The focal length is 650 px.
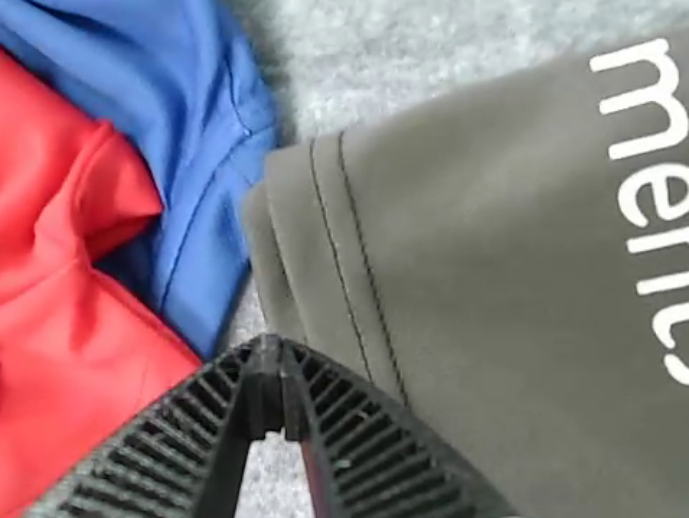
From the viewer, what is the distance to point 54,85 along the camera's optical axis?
16.0 centimetres

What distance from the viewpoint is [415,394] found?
139mm

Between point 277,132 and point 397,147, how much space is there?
3.0 cm

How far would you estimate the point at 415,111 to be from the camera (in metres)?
0.13

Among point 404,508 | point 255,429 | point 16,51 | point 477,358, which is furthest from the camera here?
point 16,51

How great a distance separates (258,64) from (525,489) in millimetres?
110

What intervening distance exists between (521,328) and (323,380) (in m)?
0.05

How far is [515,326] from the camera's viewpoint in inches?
5.30

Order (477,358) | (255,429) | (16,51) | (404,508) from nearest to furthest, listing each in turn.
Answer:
1. (404,508)
2. (255,429)
3. (477,358)
4. (16,51)

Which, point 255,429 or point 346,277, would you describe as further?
point 346,277

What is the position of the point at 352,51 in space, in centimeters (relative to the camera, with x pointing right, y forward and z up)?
(0.2, 14.9, 4.7)

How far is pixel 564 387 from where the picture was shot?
0.13 metres

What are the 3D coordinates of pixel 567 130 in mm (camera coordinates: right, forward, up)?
(43, 128, 25)

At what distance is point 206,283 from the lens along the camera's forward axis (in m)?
0.15

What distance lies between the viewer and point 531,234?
0.430 feet

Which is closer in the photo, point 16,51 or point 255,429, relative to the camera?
point 255,429

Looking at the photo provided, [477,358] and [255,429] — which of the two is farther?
[477,358]

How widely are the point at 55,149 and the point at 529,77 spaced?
4.04 inches

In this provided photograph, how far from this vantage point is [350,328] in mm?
139

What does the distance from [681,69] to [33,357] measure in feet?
0.49

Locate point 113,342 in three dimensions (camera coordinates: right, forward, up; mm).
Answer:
(-52, 145, -19)

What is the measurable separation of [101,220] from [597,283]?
107 millimetres

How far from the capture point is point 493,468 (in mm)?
134
